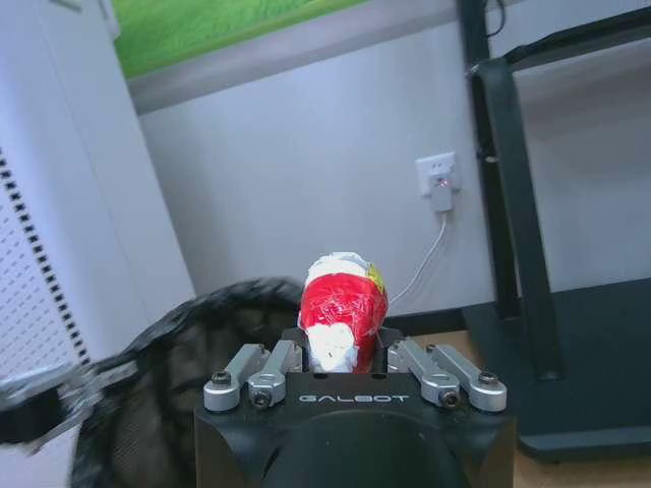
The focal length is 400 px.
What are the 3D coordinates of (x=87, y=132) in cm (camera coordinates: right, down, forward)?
(-34.7, -17.1, 59.2)

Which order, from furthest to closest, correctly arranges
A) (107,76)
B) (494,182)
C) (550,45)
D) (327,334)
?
(494,182) > (107,76) > (550,45) > (327,334)

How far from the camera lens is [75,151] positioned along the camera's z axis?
1.842 ft

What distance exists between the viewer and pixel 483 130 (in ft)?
2.37

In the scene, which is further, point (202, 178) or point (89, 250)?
point (202, 178)

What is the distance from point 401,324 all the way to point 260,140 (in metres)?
0.57

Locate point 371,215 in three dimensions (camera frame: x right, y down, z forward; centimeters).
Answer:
(12.2, -7.5, 94.9)

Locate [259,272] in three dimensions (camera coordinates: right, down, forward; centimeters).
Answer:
(-15.8, 7.0, 104.5)

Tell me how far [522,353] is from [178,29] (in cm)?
98.6

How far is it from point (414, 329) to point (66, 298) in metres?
0.76

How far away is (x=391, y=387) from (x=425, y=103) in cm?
82.5

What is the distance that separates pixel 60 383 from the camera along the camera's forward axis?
0.26 metres

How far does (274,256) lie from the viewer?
102.7 centimetres

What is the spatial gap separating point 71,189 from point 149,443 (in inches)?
14.83

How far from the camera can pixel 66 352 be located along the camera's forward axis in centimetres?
54.9

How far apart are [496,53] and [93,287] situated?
33.53 inches

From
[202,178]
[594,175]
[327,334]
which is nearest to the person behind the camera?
[327,334]

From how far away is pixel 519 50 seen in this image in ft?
1.84

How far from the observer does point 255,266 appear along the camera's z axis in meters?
1.04

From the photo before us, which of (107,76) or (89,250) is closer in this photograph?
(89,250)

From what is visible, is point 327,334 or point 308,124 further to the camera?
point 308,124

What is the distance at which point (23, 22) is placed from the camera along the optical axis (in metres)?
0.52

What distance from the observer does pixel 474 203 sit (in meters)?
0.90
